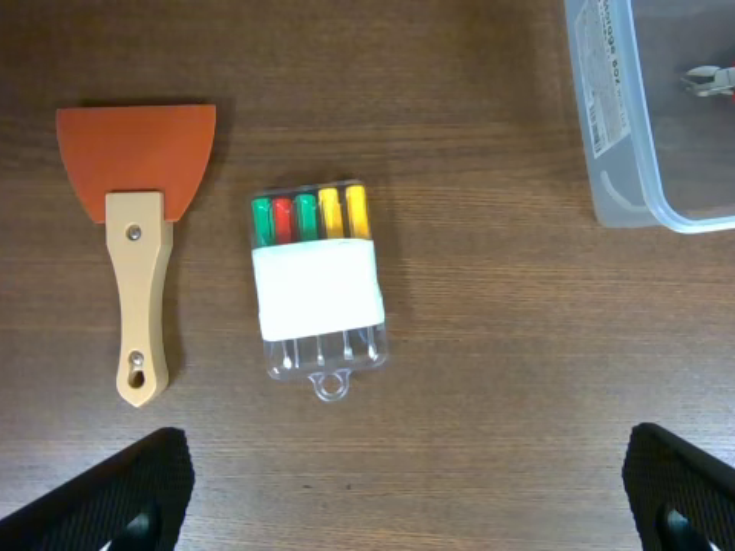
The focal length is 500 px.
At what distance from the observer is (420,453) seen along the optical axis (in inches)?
12.12

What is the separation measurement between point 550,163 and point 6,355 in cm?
36.5

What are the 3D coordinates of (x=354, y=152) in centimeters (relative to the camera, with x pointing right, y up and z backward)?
(-0.7, 7.7, -31.3)

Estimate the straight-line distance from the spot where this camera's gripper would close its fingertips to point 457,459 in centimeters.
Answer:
23.1

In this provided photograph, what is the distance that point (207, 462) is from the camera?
322 mm

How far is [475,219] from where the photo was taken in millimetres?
305

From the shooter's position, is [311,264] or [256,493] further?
[256,493]

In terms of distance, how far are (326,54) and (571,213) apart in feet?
0.600

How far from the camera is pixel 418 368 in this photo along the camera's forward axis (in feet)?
1.011

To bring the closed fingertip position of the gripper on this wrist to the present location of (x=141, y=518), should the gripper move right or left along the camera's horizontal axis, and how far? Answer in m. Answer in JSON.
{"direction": "left", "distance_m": 0.044}

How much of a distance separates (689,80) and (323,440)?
1.052ft

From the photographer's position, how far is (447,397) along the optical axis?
12.06 inches

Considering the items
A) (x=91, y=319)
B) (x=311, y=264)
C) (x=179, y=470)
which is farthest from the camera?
(x=91, y=319)

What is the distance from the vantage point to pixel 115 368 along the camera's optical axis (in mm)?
328

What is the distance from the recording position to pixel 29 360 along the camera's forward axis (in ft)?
1.095

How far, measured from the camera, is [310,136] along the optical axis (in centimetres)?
31.6

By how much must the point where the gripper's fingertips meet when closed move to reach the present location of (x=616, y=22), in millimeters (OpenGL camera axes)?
(103, 147, -116)

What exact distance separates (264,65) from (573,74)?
7.65 inches

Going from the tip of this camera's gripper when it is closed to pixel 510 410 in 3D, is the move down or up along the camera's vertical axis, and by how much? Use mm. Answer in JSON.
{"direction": "down", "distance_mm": 50}

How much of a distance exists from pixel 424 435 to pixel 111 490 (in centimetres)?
25.3

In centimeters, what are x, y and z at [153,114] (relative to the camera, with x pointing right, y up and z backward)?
(-12.9, 9.8, -31.3)

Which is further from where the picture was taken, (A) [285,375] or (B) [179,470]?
(A) [285,375]

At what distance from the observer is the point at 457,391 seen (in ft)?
1.003

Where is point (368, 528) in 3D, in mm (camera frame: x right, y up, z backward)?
(1, -159, -311)

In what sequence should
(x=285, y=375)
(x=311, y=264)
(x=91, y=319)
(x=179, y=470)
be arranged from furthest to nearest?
1. (x=91, y=319)
2. (x=285, y=375)
3. (x=311, y=264)
4. (x=179, y=470)

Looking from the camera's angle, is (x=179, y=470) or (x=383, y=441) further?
(x=383, y=441)

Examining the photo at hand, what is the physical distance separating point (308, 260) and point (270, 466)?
13.4cm
